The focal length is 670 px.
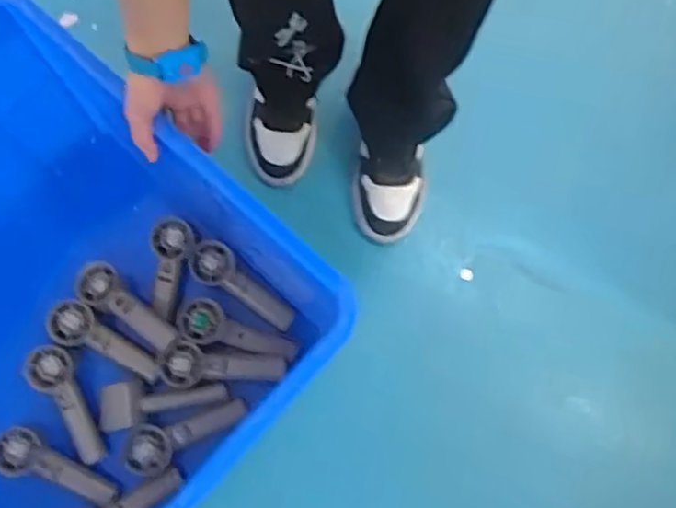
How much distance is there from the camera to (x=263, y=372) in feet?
2.737

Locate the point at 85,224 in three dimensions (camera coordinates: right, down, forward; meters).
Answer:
(-0.362, -0.044, 0.933)

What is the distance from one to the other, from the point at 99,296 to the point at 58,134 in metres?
0.225

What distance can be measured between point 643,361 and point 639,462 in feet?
0.471

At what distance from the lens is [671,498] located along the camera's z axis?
98.6 centimetres

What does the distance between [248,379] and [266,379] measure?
2.3 centimetres

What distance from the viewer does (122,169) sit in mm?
953

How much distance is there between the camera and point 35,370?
820 millimetres

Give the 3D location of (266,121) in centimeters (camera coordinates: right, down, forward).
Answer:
(-10.1, -18.4, 91.1)

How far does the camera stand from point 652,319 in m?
1.057

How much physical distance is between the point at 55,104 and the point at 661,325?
92.9cm

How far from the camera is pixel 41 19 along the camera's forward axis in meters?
0.629

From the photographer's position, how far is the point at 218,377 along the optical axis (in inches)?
32.90

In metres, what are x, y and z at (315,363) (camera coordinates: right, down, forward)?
(-0.021, 0.092, 0.579)

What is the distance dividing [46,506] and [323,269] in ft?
1.876

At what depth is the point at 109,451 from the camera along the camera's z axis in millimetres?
833

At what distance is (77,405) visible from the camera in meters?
0.825
